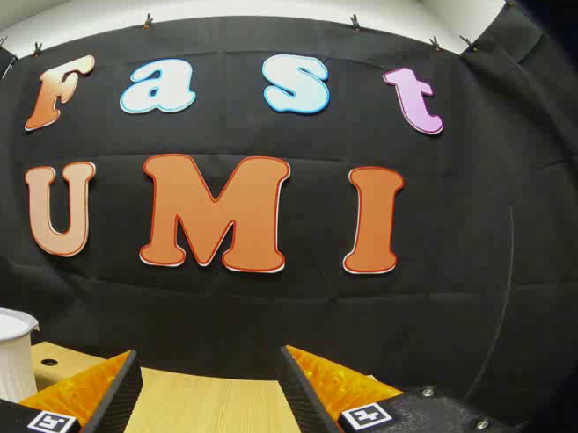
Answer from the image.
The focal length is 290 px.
depth from camera for the white garbage bin located at column 0, row 360
(in inches) Tell me briefly.
Answer:
The depth of the white garbage bin located at column 0, row 360 is 7.5 inches.
depth from camera for point column 271, row 106
(in inches) Tell me briefly.
Answer:
The depth of point column 271, row 106 is 28.0 inches.
depth from camera for point column 186, row 39
(in inches) Tell me briefly.
Answer:
The depth of point column 186, row 39 is 28.3 inches.
depth from camera for point column 373, row 307
(in inches) Tell me briefly.
Answer:
The depth of point column 373, row 307 is 26.8 inches.
depth from camera for point column 45, row 384
(in inches) Tell me briefly.
Answer:
The depth of point column 45, row 384 is 14.2 inches.
depth from camera for point column 31, row 176
(in inches) Tell me briefly.
Answer:
The depth of point column 31, row 176 is 23.1 inches.
